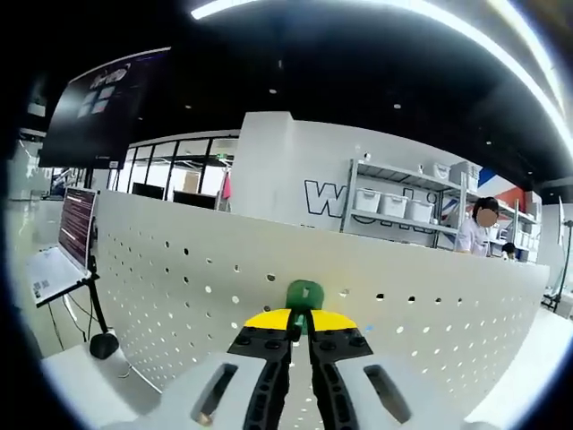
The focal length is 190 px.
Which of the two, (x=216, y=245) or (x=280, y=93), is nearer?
(x=216, y=245)

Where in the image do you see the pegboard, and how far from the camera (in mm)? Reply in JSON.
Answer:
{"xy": [179, 296], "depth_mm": 138}

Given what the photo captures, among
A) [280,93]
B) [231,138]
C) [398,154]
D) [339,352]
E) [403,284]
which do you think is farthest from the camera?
[231,138]

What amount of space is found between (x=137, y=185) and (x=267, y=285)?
2.712 metres

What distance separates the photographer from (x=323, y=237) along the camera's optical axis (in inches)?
4.57

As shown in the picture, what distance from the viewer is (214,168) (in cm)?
337.2

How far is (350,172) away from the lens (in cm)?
246.9

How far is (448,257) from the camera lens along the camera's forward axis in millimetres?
102

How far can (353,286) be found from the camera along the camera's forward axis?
0.373 ft

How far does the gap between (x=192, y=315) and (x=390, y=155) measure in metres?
2.876

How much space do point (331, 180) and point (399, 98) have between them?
1.470m

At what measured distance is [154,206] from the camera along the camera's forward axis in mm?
141

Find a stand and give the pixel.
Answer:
(98,305)

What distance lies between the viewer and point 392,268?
0.109 m

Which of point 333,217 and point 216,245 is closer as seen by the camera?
point 216,245

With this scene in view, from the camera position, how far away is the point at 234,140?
3275 mm

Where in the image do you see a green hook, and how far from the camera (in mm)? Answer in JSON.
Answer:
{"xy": [303, 292], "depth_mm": 118}

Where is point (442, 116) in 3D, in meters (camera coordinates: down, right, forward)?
(-1.377, 1.902, 1.662)

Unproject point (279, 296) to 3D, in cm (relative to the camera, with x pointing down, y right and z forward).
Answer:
(5.2, -1.3, 12.2)

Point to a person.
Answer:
[479,235]

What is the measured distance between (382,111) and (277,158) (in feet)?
5.288
